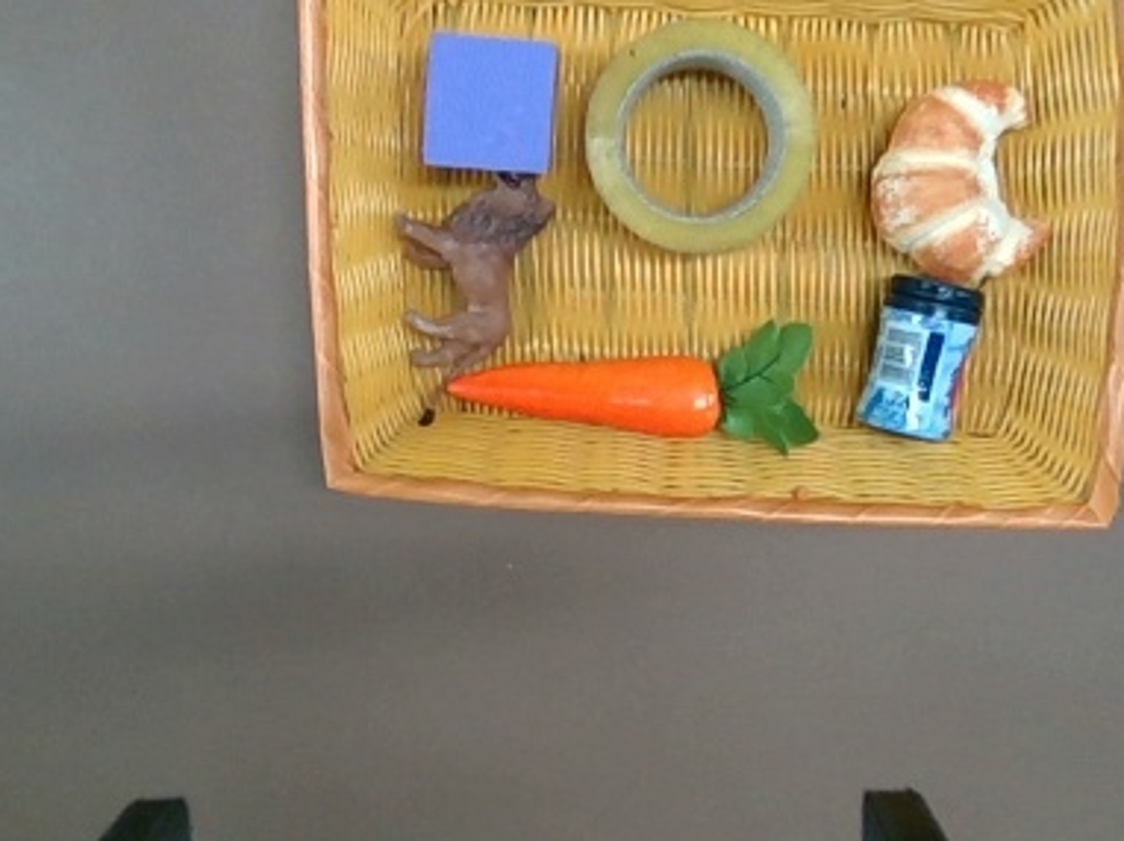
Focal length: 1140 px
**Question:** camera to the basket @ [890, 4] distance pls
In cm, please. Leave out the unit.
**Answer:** 56.8

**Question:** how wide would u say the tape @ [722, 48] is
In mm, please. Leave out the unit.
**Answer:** 111

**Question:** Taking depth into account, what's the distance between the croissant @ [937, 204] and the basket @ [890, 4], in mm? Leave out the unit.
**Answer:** 107

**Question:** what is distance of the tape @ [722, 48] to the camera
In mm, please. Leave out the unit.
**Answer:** 546

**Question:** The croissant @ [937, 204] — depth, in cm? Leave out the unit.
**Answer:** 54.9

